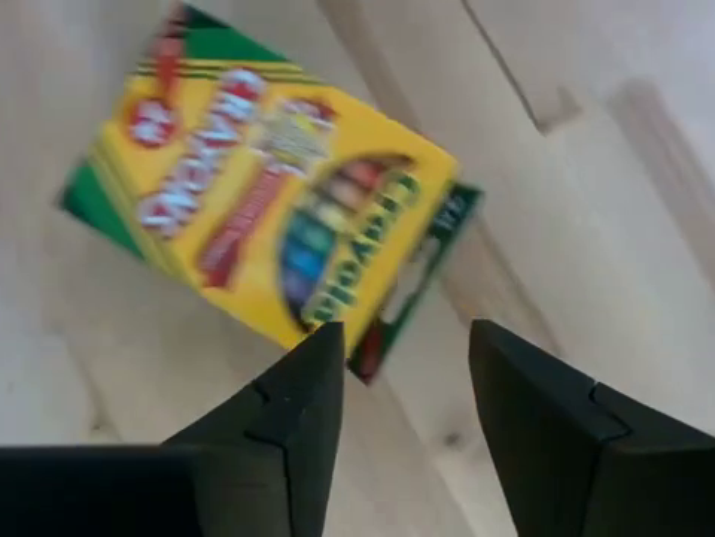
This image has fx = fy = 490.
Along the gripper's pointing direction, the box at (249, 178) lies ahead of the fingertips by 0.042 meters.
To line up with the box at (249, 178), the gripper must shift left.
Aligning the fingers with the box at (249, 178), as seen in the wrist camera, takes a vertical move of 0.031 meters up.
